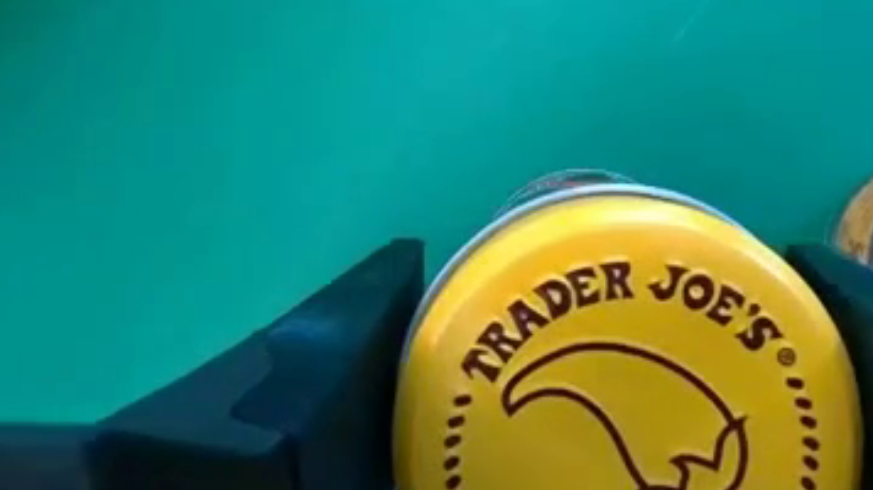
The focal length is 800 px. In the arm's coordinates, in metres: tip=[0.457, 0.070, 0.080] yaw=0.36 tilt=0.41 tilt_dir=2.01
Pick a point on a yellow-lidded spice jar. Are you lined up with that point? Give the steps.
Yellow-lidded spice jar: pixel (619, 429)
Where the gripper would land: (588, 284)
Gap right in the image ≈ 0.001 m
Gap up in the image ≈ -0.012 m
Image right, in the arm's axes = (cos(yaw), sin(yaw)) = (cos(0.36), sin(0.36)) = (0.936, 0.352)
Image up, in the arm's axes = (-sin(yaw), cos(yaw)) = (-0.352, 0.936)
Move = gap right · image right + gap up · image up = 0.001 · (0.936, 0.352) + (-0.012) · (-0.352, 0.936) = (0.005, -0.011) m
Goal = tip + move = (0.457, 0.070) + (0.005, -0.011) = (0.462, 0.059) m
Length of the move = √(0.005² + (-0.011)²) = 0.012 m
Lined up (within 0.02 m)? 0.012 < 0.02, so yes
